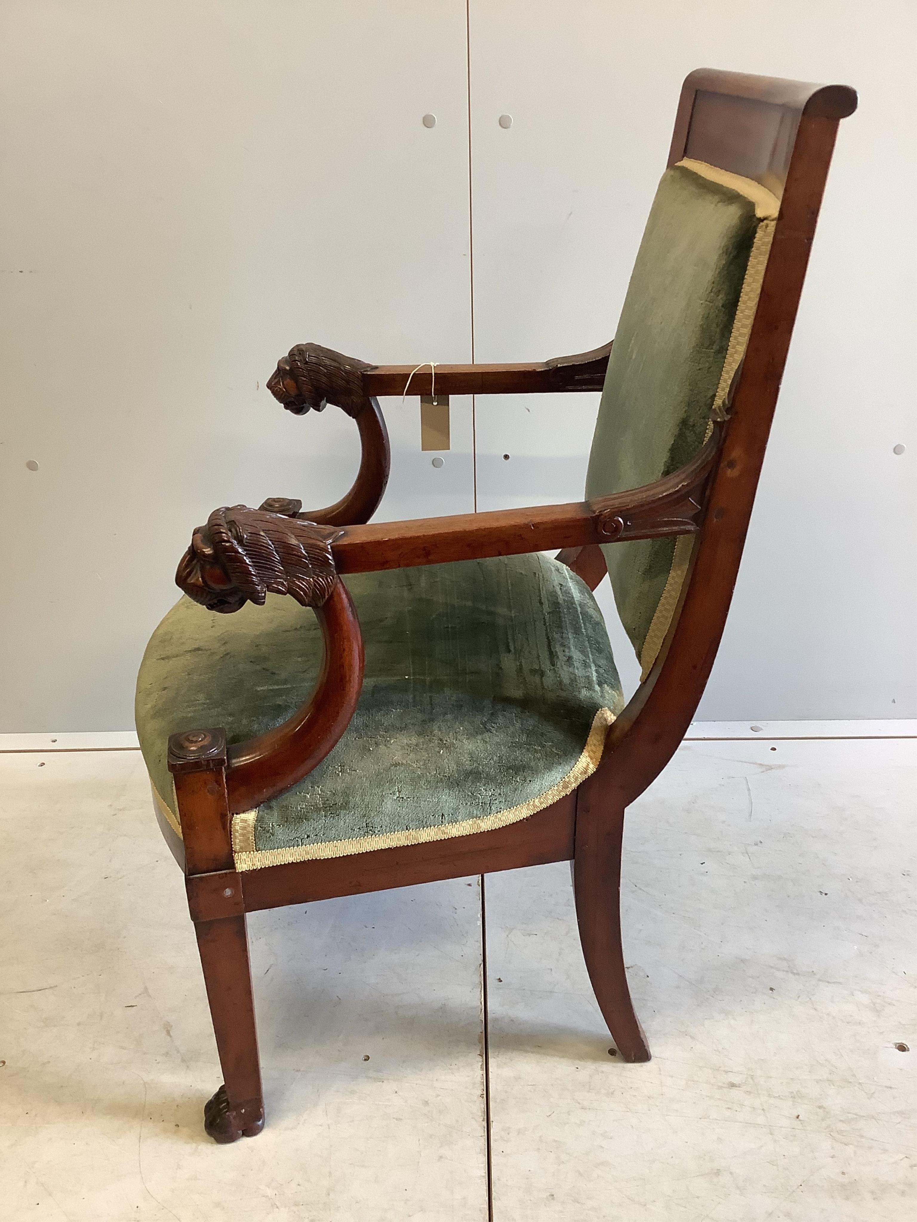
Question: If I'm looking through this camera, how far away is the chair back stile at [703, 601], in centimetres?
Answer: 129.6 cm

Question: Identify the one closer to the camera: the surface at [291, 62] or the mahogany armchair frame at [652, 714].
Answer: the mahogany armchair frame at [652, 714]

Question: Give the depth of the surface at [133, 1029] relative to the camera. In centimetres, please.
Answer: 162.5 cm

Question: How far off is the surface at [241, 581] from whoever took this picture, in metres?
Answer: 1.177 m

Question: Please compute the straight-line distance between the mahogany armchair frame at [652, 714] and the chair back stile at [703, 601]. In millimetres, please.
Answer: 126 mm

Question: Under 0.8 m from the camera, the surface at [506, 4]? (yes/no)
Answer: no

